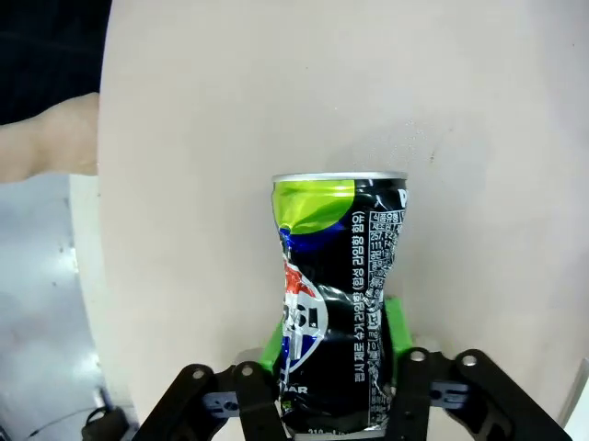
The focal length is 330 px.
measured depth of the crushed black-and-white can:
10.3 cm.
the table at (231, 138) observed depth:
14.8 cm.
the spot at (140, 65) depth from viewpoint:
15.1 cm.
